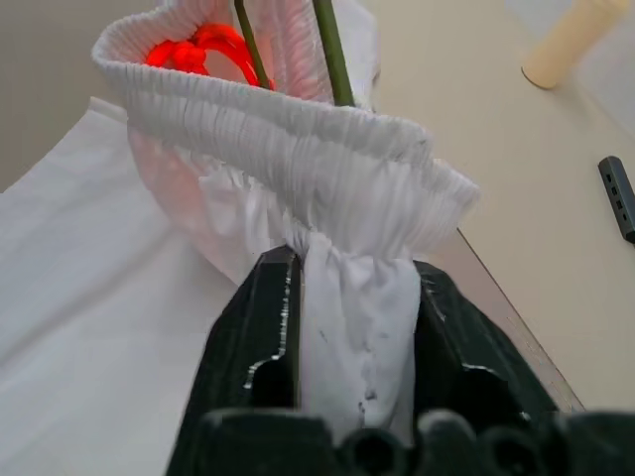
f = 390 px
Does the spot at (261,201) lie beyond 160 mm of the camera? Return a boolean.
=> false
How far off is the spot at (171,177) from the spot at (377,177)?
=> 8 cm
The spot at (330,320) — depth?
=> 7 cm
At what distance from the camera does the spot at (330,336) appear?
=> 7 cm
